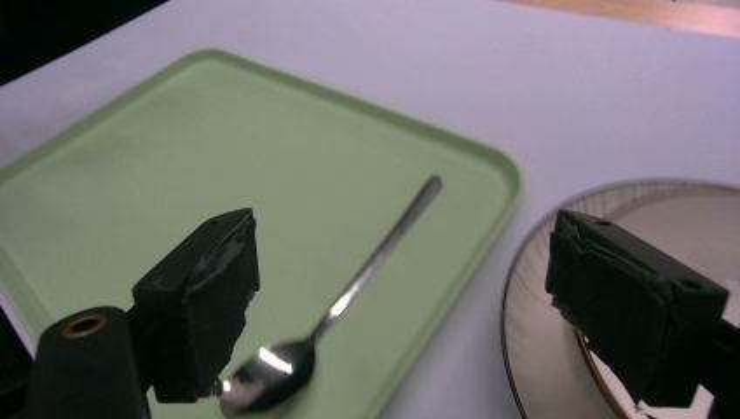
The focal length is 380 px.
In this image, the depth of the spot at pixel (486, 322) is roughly 20.2 cm.
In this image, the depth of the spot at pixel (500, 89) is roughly 32.0 cm.
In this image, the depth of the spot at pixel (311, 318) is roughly 21.7 cm.
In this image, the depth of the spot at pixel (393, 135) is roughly 29.9 cm.
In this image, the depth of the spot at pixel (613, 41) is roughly 33.8 cm.
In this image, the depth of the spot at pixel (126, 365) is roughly 5.3 cm.
